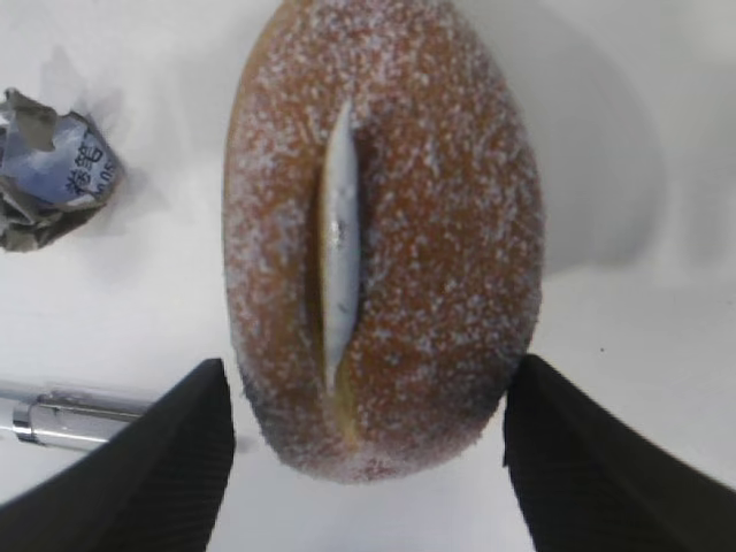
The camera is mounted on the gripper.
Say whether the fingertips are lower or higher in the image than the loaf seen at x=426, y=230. Lower.
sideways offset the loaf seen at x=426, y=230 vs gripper Right 1.0 cm.
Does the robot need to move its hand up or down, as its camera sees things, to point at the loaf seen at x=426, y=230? Up.
